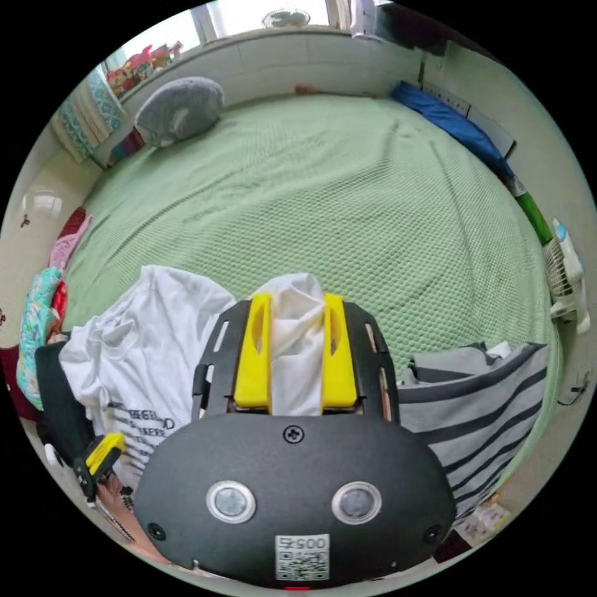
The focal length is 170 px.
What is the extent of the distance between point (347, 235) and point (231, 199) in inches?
7.85

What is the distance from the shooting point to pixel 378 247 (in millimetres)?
190

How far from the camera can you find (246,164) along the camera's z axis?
29.3cm

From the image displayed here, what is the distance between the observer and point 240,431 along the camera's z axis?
44mm

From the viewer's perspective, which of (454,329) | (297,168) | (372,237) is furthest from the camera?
(297,168)

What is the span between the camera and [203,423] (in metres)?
0.04

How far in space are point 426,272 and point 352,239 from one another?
100 mm

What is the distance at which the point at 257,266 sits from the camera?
0.19 metres

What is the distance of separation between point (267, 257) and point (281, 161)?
24.4 centimetres

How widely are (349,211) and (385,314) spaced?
0.468 ft

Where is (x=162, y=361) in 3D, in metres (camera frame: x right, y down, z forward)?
(-0.174, 0.075, 0.168)

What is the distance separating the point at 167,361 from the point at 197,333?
0.200 ft

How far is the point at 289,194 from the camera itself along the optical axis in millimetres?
227

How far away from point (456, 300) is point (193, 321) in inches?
12.17

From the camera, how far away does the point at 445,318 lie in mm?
151

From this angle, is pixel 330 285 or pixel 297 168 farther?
pixel 297 168

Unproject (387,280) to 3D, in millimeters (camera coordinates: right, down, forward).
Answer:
(95, -24, 177)

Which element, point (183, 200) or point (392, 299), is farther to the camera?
point (183, 200)

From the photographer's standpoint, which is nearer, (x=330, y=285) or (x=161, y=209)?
(x=330, y=285)

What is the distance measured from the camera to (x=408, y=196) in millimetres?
216

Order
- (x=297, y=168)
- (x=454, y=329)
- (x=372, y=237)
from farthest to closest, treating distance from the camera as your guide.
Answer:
1. (x=297, y=168)
2. (x=372, y=237)
3. (x=454, y=329)

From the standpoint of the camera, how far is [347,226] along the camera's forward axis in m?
0.20

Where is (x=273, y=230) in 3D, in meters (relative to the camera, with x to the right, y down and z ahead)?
(-0.036, -0.090, 0.207)
